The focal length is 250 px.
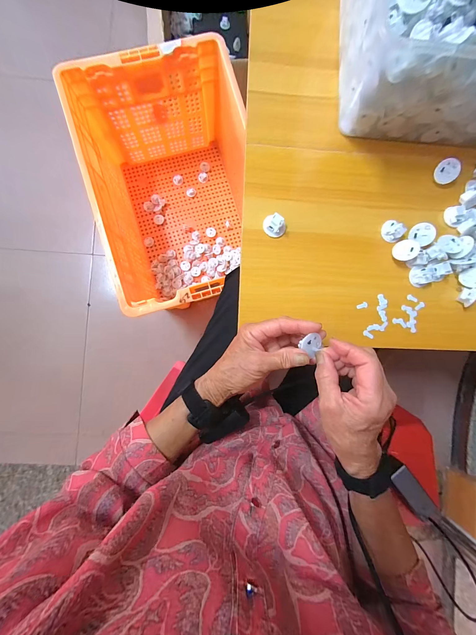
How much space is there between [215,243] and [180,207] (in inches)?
6.81

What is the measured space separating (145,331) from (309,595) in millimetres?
808

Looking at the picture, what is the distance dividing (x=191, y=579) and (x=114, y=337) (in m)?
0.805

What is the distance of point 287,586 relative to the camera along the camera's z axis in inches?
8.84

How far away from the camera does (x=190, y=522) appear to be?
229 mm

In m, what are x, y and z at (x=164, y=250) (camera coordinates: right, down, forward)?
(-0.251, -0.228, 0.836)

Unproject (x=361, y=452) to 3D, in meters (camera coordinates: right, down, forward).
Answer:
(0.125, 0.137, 0.250)

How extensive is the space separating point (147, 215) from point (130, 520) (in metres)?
0.851

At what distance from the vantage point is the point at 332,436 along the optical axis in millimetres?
260

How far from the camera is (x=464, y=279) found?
14.53 inches

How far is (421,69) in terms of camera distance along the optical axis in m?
0.268

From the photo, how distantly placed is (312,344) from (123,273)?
46.3 centimetres

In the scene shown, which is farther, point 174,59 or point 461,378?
point 461,378

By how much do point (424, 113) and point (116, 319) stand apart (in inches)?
35.83

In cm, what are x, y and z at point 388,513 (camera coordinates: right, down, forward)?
(16.5, 21.5, 26.9)

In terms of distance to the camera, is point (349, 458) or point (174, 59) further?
point (174, 59)

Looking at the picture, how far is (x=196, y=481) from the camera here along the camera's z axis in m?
0.256

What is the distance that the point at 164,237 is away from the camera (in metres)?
0.840

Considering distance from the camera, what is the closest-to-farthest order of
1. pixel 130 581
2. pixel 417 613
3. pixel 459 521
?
pixel 130 581 → pixel 417 613 → pixel 459 521

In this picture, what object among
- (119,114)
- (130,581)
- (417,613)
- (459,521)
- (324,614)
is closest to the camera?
(130,581)

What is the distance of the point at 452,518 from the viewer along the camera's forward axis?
840 millimetres

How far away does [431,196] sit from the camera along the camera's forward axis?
1.278 ft

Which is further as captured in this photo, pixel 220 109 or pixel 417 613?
pixel 220 109
